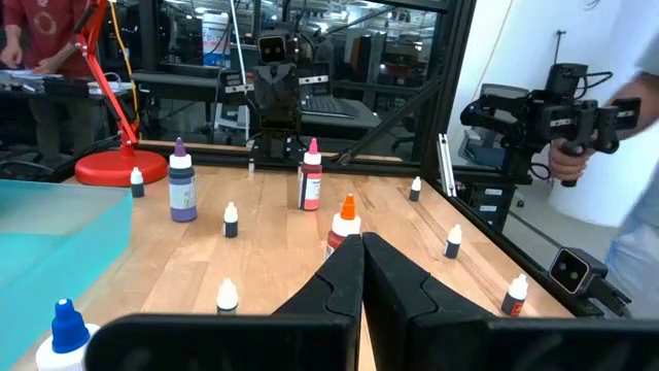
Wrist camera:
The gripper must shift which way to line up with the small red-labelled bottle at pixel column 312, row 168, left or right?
left
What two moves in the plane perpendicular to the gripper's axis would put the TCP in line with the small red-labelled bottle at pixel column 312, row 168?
left: 44 mm and down: 101 mm
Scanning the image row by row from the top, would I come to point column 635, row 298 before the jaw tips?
no
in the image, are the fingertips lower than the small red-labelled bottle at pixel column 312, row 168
yes
